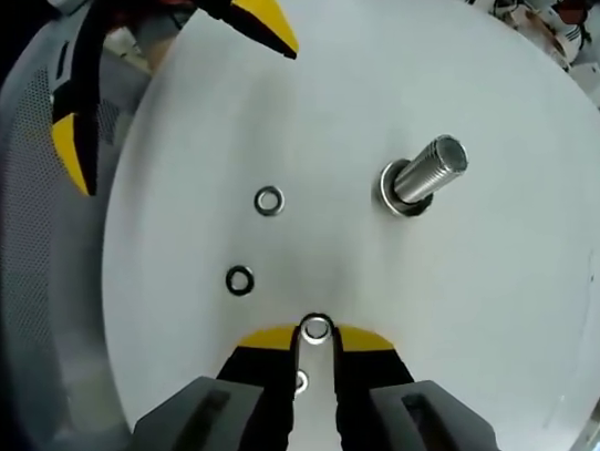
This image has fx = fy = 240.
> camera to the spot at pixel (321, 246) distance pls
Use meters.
It's about 0.14 m away.
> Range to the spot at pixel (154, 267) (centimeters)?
About 15 cm.
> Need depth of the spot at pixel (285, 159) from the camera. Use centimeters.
Close to 15 cm.
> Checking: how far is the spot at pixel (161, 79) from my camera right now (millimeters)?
The camera is 174 mm from the spot at pixel (161, 79).
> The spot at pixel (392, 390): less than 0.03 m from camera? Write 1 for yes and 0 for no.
0
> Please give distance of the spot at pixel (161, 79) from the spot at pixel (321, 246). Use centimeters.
They're about 23 cm apart.
